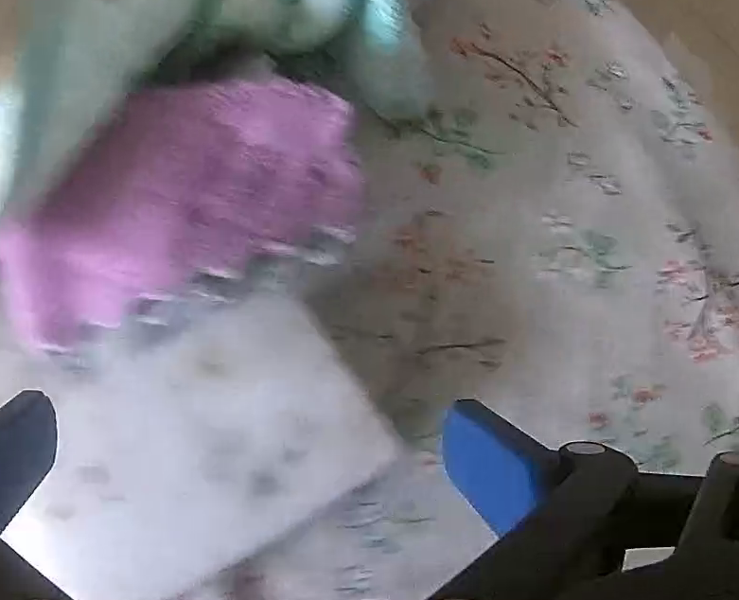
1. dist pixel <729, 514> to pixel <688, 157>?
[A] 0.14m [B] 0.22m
[B] 0.22m
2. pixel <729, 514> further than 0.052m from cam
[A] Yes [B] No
[A] Yes
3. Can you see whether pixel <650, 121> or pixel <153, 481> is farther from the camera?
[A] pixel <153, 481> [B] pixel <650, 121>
[B] pixel <650, 121>
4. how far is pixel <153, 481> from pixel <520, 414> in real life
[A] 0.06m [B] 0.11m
[B] 0.11m
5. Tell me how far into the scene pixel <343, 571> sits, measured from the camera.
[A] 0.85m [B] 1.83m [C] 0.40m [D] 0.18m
[D] 0.18m
